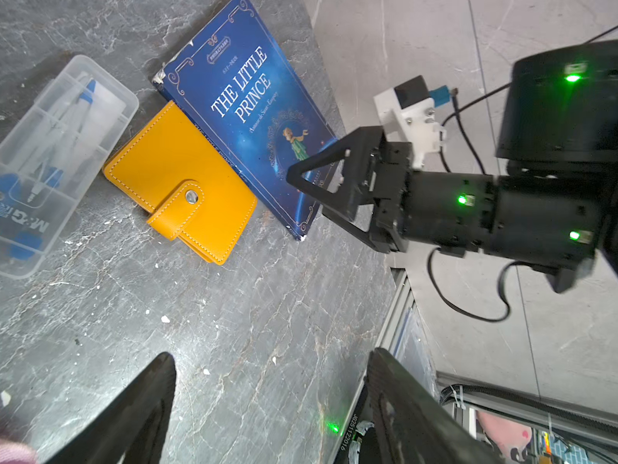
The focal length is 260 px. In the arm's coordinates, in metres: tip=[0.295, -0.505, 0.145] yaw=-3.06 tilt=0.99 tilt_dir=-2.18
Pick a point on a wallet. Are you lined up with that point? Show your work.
Wallet: at (179, 181)
Where the gripper would land if it went straight down: (143, 330)
Error right in the picture ≈ 0.009 m
Error up in the picture ≈ 0.102 m
Picture right, in the arm's axes = (cos(yaw), sin(yaw)) = (cos(-3.06), sin(-3.06)) = (-0.997, -0.082)
Picture up, in the arm's axes = (-sin(yaw), cos(yaw)) = (0.082, -0.997)
Move = error right × picture right + error up × picture up = 0.009 × (-0.997, -0.082) + 0.102 × (0.082, -0.997) = (-0.001, -0.102) m
New position = tip + move = (0.295, -0.505) + (-0.001, -0.102) = (0.294, -0.607) m
Distance to move = √((-0.001)² + (-0.102)²) = 0.102 m
Lined up (within 0.02 m)? 0.102 ≥ 0.02, so no
